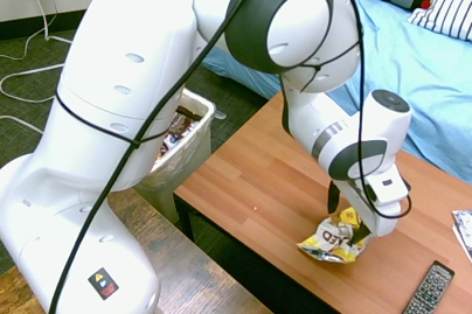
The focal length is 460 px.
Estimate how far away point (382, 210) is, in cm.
80.8
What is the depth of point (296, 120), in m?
0.785
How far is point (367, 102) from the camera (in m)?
0.758
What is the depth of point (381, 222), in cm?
81.7
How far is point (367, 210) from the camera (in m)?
0.857
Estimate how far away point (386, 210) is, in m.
0.810
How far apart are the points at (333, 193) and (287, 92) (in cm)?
33.3
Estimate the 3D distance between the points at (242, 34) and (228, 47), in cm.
3.7
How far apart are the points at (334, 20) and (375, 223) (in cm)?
47.5
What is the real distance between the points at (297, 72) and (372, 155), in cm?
24.0
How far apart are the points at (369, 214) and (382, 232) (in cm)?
4.0
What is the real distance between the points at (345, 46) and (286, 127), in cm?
30.4
